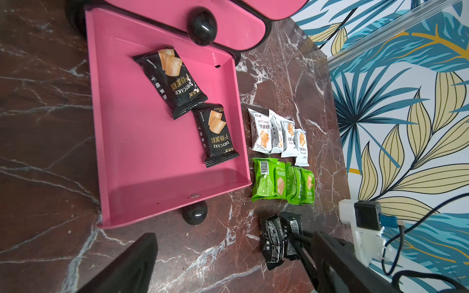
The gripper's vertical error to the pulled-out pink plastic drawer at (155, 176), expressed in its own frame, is 27 mm down.
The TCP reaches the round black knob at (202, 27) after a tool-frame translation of 29 mm left, 111 mm up and 120 mm forward.
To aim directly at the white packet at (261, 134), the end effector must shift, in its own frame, down.
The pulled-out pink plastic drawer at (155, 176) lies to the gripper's left.
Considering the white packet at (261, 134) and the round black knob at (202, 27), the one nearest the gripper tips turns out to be the round black knob.
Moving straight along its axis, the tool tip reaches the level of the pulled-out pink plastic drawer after 92 mm.
